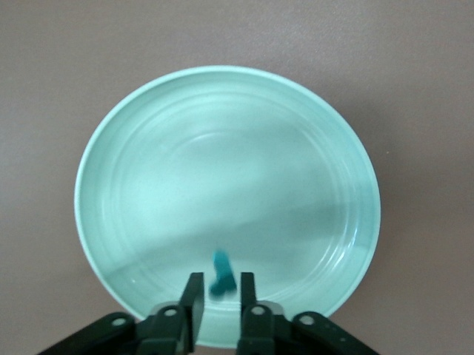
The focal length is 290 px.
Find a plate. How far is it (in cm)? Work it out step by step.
Location: (229, 159)
Opposite edges: (75, 192), (377, 191)
Size in pixels = √((377 − 75)² + (192 − 191)²) = 302 px
True size ≈ 19.0 cm
Depth = focal length × true size ÷ size in pixels = 290 × 19.0 ÷ 302 = 18.2 cm
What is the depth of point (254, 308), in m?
0.119
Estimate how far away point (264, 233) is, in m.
0.203
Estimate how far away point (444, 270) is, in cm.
21.3
